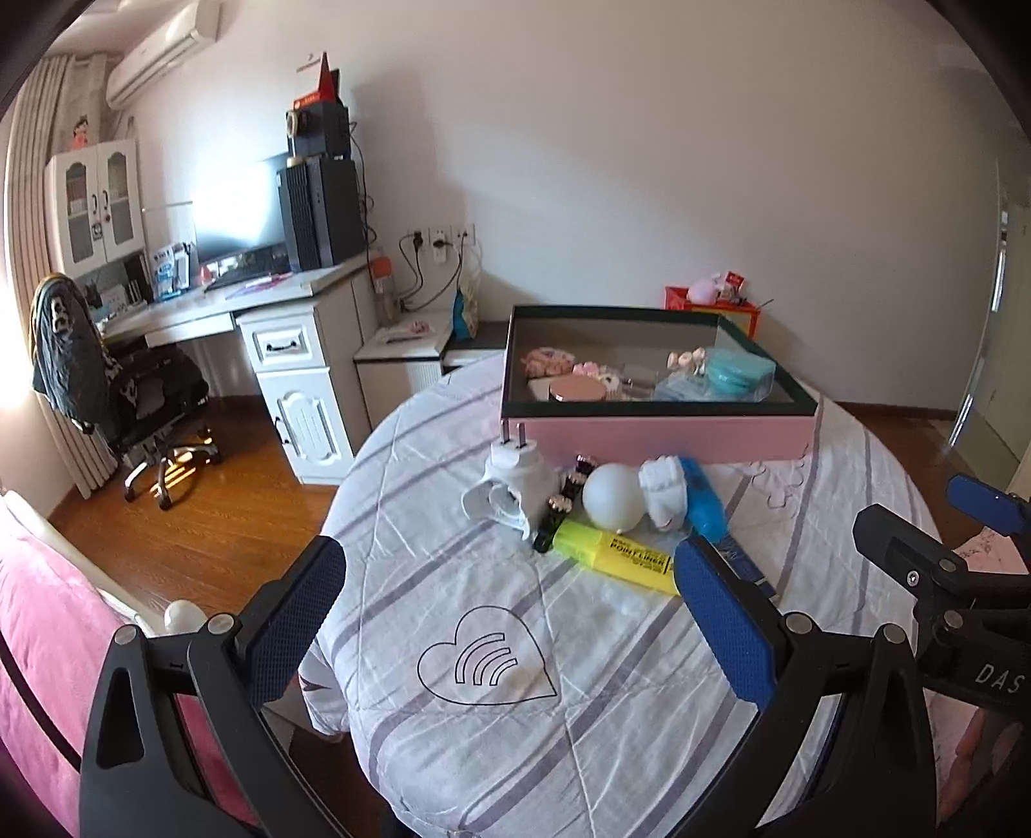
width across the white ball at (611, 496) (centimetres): 4
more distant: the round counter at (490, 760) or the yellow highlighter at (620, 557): yellow highlighter
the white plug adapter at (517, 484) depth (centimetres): 24
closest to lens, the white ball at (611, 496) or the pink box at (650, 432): white ball
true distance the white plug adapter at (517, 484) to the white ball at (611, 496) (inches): 2
